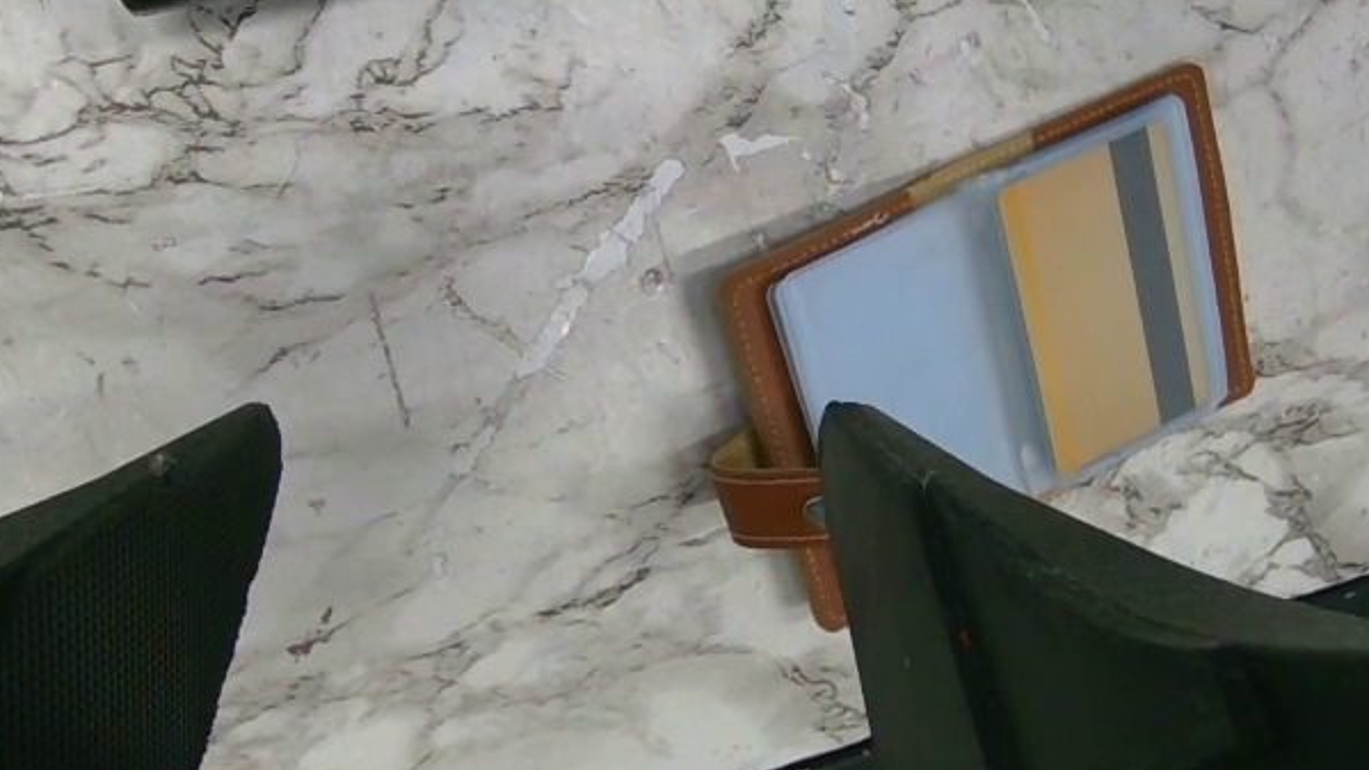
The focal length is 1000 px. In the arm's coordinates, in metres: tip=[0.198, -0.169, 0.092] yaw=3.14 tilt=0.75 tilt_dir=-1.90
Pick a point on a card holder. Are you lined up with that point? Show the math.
Card holder: pixel (926, 316)
Going straight down, the gripper lands at: (455, 321)
Error right in the picture: about 0.117 m
Error up in the picture: about -0.003 m
Picture right, in the arm's axes = (cos(yaw), sin(yaw)) = (cos(3.14), sin(3.14)) = (-1.000, 0.002)
Picture up, in the arm's axes = (-sin(yaw), cos(yaw)) = (-0.002, -1.000)
Move = error right * picture right + error up * picture up = 0.117 * (-1.000, 0.002) + (-0.003) * (-0.002, -1.000) = (-0.117, 0.003) m
Target = tip + move = (0.198, -0.169) + (-0.117, 0.003) = (0.081, -0.166) m
Distance to move = sqrt((-0.117)^2 + 0.003^2) = 0.117 m
Lined up (within 0.02 m)? 0.117 >= 0.02, so no
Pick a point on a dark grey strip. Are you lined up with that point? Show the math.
Dark grey strip: pixel (1141, 218)
Going straight down, the gripper lands at: (455, 321)
Error right in the picture: about 0.183 m
Error up in the picture: about 0.020 m
Picture right, in the arm's axes = (cos(yaw), sin(yaw)) = (cos(3.14), sin(3.14)) = (-1.000, 0.002)
Picture up, in the arm's axes = (-sin(yaw), cos(yaw)) = (-0.002, -1.000)
Move = error right * picture right + error up * picture up = 0.183 * (-1.000, 0.002) + 0.020 * (-0.002, -1.000) = (-0.183, -0.020) m
Target = tip + move = (0.198, -0.169) + (-0.183, -0.020) = (0.015, -0.189) m
Distance to move = sqrt((-0.183)^2 + (-0.020)^2) = 0.184 m
Lined up (within 0.02 m)? 0.184 >= 0.02, so no
